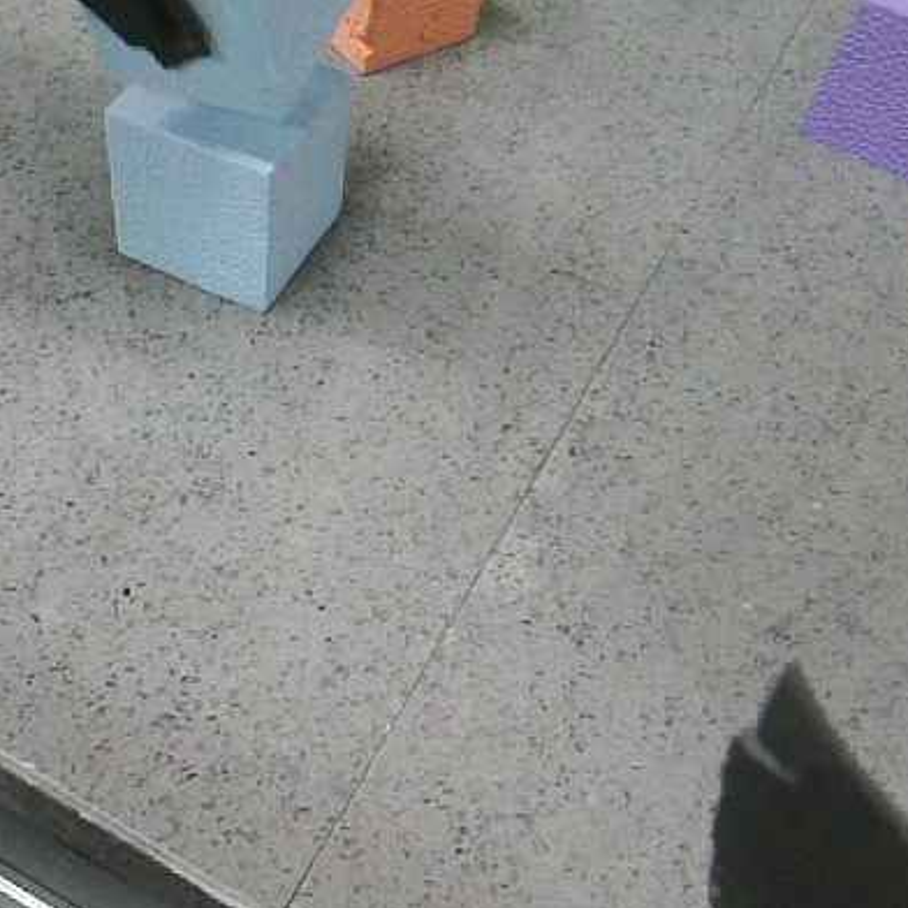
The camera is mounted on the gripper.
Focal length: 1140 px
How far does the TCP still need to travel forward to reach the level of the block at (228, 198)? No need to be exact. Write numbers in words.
Twenty-eight centimetres
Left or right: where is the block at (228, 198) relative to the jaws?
Left
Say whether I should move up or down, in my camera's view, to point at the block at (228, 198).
Up
